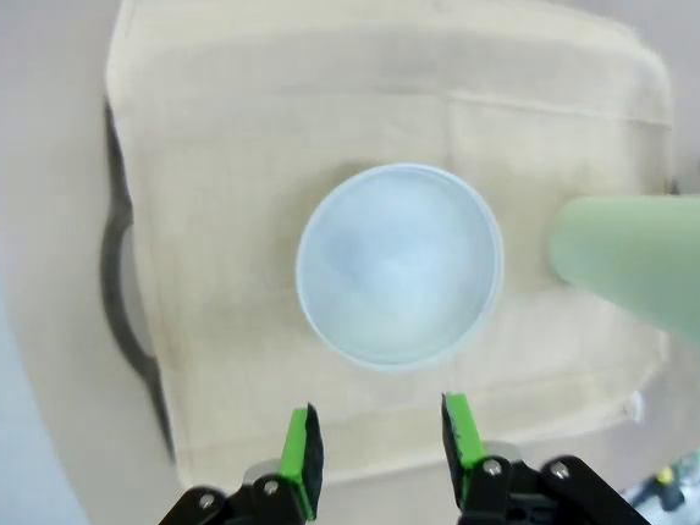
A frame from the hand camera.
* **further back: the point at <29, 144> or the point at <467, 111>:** the point at <467, 111>
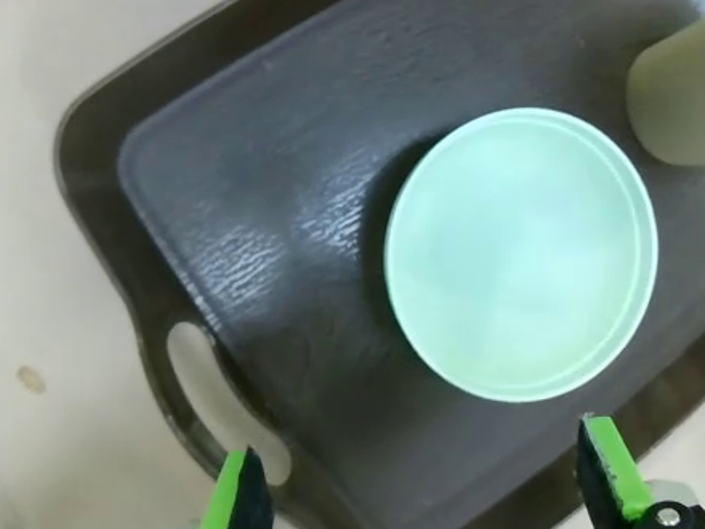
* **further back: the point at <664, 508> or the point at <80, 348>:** the point at <80, 348>
